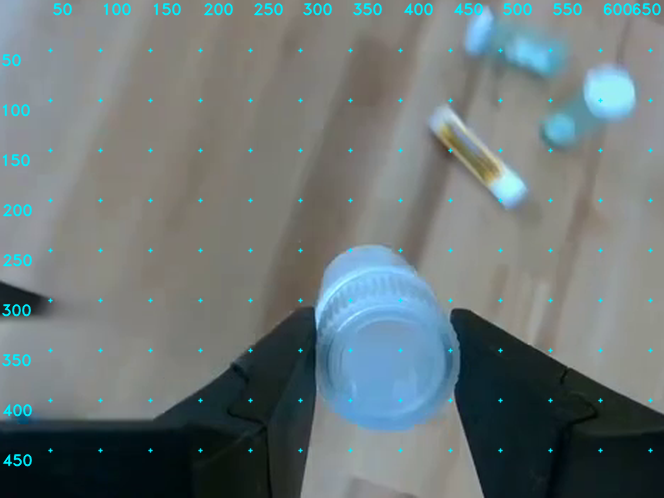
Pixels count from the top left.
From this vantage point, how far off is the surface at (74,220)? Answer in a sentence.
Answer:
The photo places the surface at (74,220) at a depth of 28.5 cm.
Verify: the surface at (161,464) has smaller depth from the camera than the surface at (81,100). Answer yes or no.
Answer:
yes
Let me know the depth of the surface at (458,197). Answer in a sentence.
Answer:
The camera is separated from the surface at (458,197) by 29.9 cm.
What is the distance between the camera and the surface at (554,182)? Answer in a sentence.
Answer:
Seen from the camera, the surface at (554,182) lies at a depth of 30.4 cm.
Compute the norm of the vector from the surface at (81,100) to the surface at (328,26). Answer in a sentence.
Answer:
The actual distance between the surface at (81,100) and the surface at (328,26) is close to 16.5 cm.
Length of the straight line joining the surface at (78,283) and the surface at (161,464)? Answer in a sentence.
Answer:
The Euclidean distance from the surface at (78,283) to the surface at (161,464) measures 28.4 cm.
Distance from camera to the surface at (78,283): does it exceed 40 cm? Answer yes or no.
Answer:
no
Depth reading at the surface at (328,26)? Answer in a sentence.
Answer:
In this image, the depth of the surface at (328,26) is roughly 30.7 cm.
